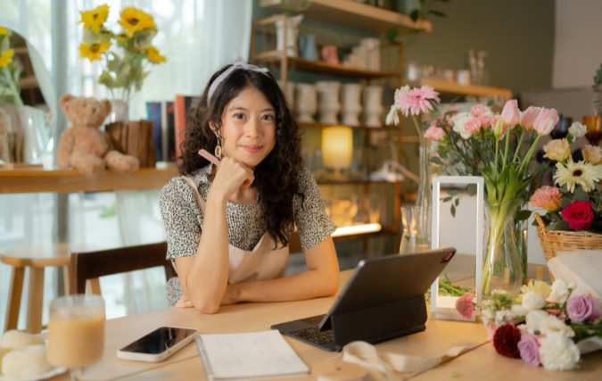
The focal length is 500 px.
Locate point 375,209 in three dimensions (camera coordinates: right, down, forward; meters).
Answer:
(0.51, 0.13, 3.37)

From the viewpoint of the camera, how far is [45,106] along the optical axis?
2.10 m

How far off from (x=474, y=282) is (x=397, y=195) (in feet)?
8.05

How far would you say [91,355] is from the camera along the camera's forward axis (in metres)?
0.67

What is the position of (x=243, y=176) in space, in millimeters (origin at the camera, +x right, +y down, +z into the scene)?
(-139, -35, 1207)

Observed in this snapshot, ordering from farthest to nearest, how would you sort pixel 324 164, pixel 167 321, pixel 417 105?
pixel 324 164, pixel 417 105, pixel 167 321

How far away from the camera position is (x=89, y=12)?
1.96m

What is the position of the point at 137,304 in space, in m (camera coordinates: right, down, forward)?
(-0.84, 0.59, 2.56)

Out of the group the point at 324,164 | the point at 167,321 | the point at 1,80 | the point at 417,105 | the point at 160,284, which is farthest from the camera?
the point at 324,164

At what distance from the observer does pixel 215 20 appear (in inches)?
110

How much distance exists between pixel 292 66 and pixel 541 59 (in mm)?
3745

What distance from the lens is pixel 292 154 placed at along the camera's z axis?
1.48 m

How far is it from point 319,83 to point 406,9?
3.03 feet

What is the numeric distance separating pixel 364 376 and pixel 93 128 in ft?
5.50

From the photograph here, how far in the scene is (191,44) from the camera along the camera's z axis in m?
2.71

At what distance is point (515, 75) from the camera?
16.6 ft

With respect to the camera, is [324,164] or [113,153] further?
[324,164]

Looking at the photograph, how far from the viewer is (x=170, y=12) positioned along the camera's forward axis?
2605 millimetres

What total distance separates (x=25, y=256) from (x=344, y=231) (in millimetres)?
1798

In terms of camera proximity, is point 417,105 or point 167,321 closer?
point 167,321

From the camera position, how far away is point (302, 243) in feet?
4.65

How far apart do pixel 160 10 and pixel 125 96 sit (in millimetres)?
521
